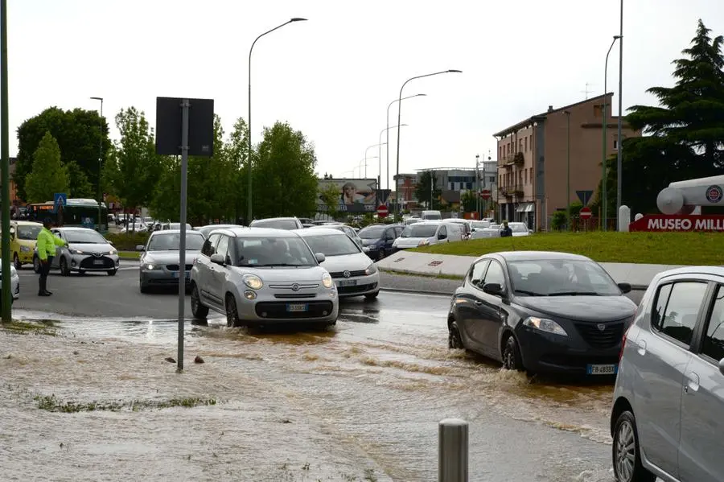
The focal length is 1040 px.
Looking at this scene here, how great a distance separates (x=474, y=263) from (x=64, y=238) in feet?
73.1

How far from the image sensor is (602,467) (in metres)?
7.50

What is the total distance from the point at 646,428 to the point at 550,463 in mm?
1538

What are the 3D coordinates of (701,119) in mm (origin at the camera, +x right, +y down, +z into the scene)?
(20331, -7284, 62531)

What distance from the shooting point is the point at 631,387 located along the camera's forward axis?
258 inches

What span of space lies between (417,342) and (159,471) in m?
9.14

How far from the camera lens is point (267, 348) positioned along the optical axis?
15055 millimetres

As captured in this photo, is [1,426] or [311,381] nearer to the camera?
[1,426]

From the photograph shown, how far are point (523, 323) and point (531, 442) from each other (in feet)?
10.7

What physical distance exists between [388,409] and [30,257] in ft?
98.7

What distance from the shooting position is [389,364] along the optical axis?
13.3m

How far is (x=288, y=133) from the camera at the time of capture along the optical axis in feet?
235

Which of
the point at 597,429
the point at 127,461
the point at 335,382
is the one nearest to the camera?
the point at 127,461

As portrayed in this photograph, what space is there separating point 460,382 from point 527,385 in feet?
2.50

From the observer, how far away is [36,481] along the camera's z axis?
629 centimetres

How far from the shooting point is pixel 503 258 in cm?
1329

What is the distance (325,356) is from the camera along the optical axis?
14.0 metres

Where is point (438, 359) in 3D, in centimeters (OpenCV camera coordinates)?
(100, 154, 1358)

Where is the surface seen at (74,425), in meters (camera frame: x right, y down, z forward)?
(-2.28, 1.46, 8.25)

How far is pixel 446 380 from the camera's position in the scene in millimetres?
11875

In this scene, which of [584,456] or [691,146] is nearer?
[584,456]

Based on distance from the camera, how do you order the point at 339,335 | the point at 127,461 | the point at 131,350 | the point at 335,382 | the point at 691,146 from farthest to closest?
the point at 691,146 > the point at 339,335 > the point at 131,350 > the point at 335,382 > the point at 127,461

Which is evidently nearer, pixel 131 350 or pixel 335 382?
pixel 335 382
